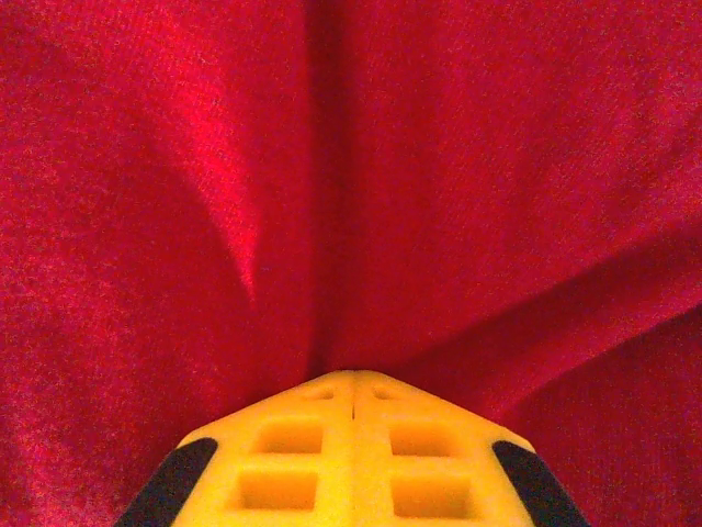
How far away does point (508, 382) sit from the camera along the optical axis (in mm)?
85

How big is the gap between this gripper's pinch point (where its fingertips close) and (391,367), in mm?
15

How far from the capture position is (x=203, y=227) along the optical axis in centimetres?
7.3

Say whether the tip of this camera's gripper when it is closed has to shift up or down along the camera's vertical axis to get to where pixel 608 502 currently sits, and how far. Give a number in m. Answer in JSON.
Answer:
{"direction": "down", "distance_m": 0.021}

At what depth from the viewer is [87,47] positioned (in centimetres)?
6.4

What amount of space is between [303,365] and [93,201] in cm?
4.6

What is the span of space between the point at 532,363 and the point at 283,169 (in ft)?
0.20

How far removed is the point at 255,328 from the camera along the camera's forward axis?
7.8 cm

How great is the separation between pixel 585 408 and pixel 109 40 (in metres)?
0.11

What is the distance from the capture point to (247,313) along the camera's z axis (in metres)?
0.08

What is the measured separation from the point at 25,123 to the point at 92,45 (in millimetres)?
15

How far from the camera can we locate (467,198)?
0.08m

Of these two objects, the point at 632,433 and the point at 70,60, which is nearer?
the point at 70,60

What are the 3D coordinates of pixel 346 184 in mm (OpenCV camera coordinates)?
(-1, -14, 76)

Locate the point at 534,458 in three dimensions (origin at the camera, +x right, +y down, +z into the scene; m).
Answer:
(0.026, 0.028, 0.060)

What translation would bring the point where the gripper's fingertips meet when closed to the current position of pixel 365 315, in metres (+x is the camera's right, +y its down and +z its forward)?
(0.002, -0.019, -0.014)

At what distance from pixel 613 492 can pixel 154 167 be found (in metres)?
0.11

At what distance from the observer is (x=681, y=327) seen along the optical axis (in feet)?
0.29

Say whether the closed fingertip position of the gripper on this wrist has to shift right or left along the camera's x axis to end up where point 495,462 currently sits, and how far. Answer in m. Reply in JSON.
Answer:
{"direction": "right", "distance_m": 0.019}

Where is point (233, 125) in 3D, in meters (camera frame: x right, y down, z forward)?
(-0.019, -0.022, 0.071)

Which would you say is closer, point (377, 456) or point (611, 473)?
point (377, 456)

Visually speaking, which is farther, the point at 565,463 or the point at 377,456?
the point at 565,463

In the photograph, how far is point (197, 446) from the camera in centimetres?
6.3

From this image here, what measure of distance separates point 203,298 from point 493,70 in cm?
6.4

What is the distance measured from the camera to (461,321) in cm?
8.4
